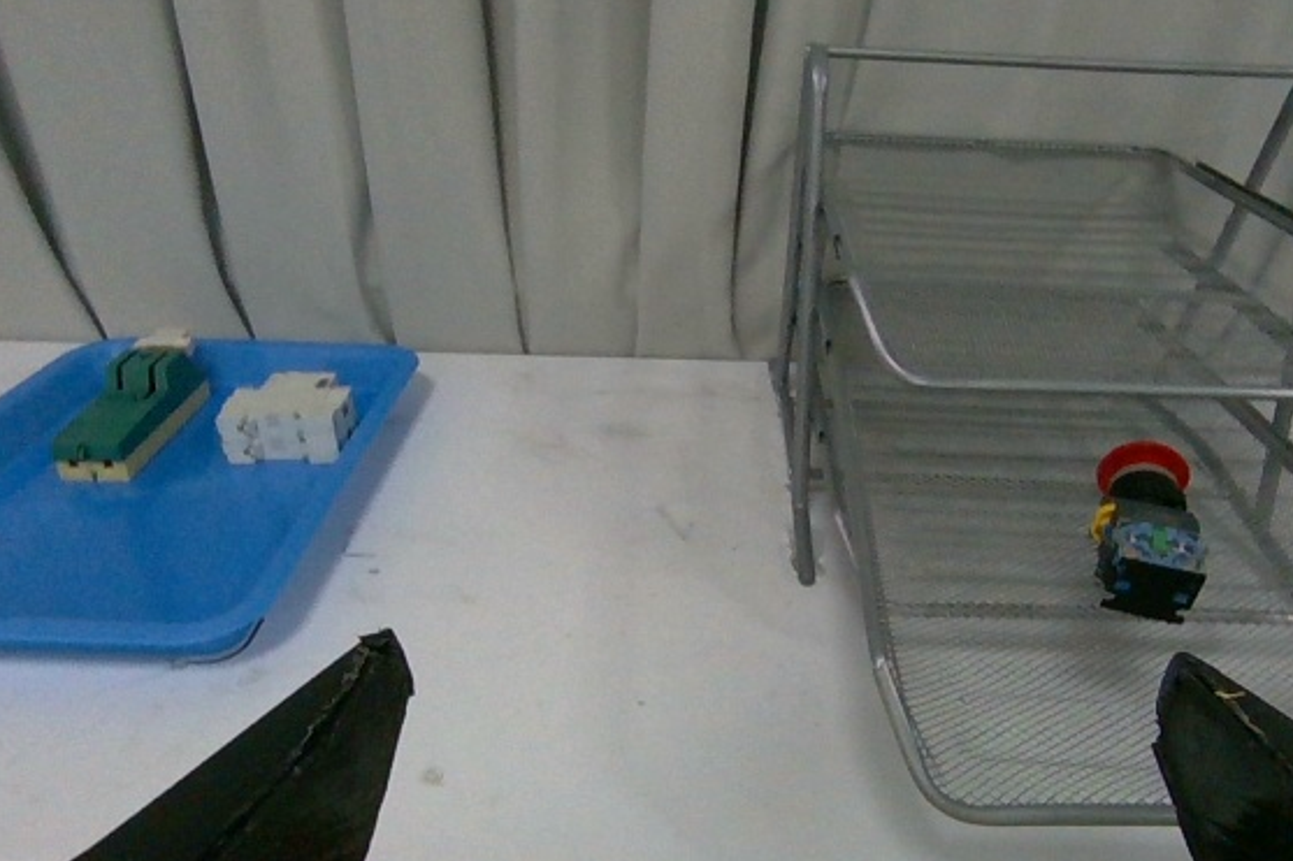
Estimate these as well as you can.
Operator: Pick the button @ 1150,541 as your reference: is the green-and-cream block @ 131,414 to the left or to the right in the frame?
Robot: left
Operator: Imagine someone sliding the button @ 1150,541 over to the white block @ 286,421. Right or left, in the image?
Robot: left
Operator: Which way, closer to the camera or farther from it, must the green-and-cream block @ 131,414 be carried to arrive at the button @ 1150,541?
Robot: closer
